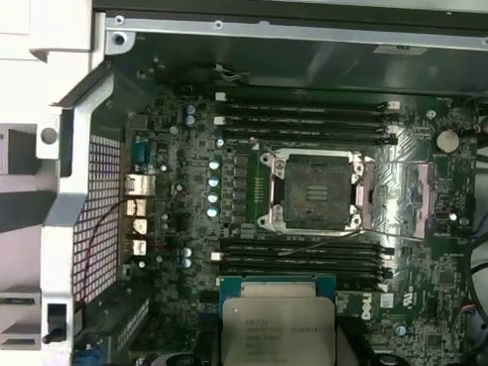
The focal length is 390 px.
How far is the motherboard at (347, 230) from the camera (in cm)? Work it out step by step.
Actual size ≈ 30.0 cm
Edges: (126, 216), (468, 238)
Apparent size = √((468 - 126)² + (238 - 216)²) = 343 px
Depth = focal length × actual size / apparent size = 390 × 30.0 / 343 = 34.1 cm
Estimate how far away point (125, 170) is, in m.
0.32
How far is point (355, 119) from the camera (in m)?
0.35
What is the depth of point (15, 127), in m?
0.36
